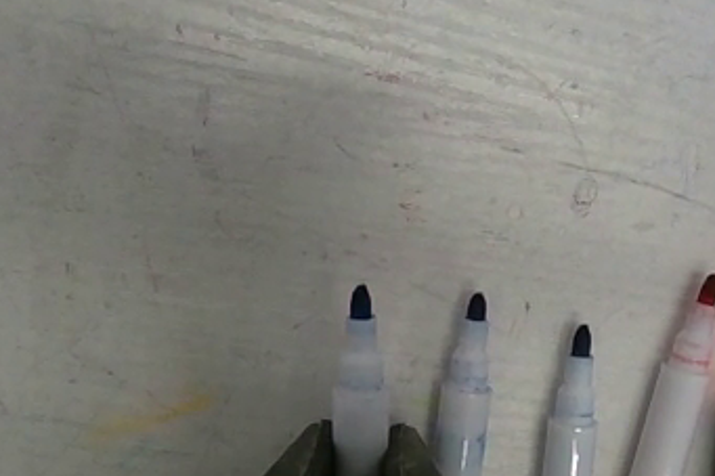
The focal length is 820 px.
Query: How far forward of the tool tip is the bare pen near (359, 365), along the tool axis (cm)?
Result: Along the tool axis, the bare pen near (359, 365) sits beyond the tool tip by 0.6 cm.
